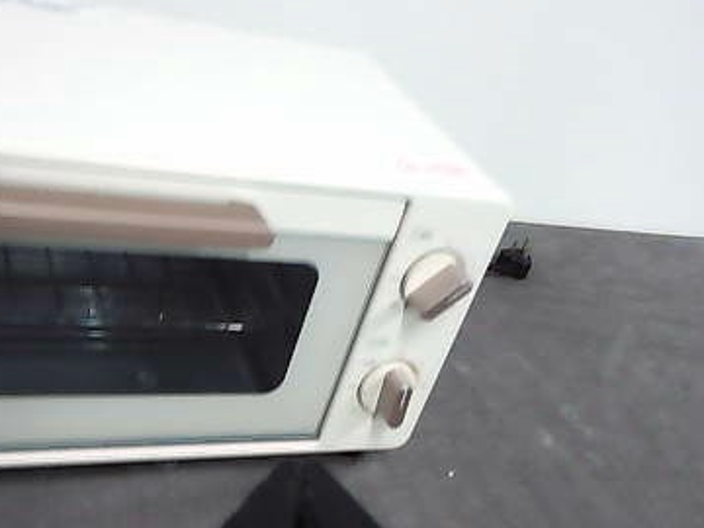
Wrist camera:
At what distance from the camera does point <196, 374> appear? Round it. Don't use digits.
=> forty-eight centimetres
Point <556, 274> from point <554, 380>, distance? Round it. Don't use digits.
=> twenty centimetres
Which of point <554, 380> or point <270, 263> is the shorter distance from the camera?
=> point <270, 263>
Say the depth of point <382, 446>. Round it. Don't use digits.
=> fifty-five centimetres
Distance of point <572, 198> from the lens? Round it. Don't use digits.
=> one hundred three centimetres
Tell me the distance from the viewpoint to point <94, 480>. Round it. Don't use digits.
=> forty-nine centimetres
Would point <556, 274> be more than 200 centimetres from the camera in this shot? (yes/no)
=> no
